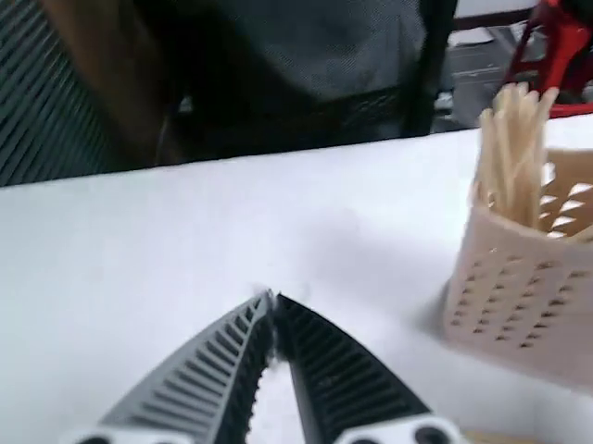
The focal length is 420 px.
Please report the distance between the lens and the basket @ (523, 306). Give it in metres.
Approximately 0.258 metres
What's the camera's distance to the surface at (441, 426), in metres?
Approximately 0.076 metres
Give me the range from the camera to the surface at (397, 136). Give it in metres.
Approximately 0.796 metres
What's the distance to the surface at (294, 38) from the camera position, in metres?
Approximately 0.633 metres
From this vantage point, how far off is the surface at (13, 427), in metres?
Approximately 0.323 metres
